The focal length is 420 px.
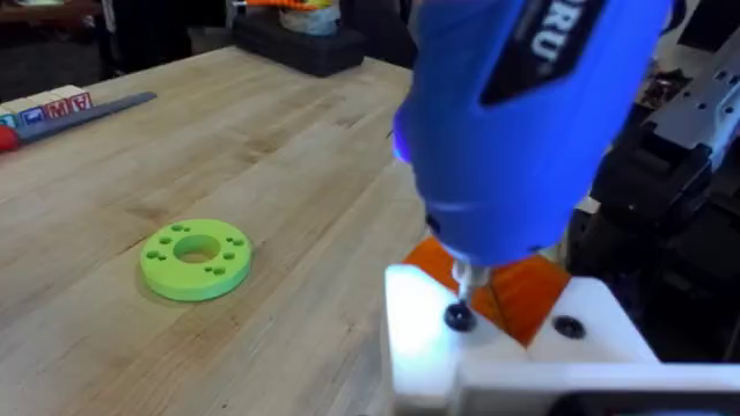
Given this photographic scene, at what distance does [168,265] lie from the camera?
342 millimetres

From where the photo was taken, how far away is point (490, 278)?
4.26 inches

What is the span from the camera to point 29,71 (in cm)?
248.6

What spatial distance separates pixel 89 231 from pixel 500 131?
1.333 feet

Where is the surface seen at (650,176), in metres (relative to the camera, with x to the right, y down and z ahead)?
(0.234, -0.026, 0.355)

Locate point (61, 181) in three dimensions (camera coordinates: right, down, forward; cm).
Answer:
(-32.0, -2.8, 43.5)

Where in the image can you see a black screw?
(459,315)

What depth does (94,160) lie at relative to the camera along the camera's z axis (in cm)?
47.5

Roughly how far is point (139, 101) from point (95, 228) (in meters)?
0.287

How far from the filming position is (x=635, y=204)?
0.359 meters

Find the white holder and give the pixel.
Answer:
[418, 340]

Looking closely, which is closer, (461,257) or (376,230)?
(461,257)

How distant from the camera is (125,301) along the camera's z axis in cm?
33.0

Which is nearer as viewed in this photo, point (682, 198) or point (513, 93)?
point (513, 93)

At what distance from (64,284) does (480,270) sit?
1.165 ft

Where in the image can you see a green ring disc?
(197,257)

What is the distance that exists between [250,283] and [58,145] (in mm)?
316

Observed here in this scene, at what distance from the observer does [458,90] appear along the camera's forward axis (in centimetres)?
10.4

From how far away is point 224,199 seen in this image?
1.496 ft

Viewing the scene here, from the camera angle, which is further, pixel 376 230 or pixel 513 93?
pixel 376 230
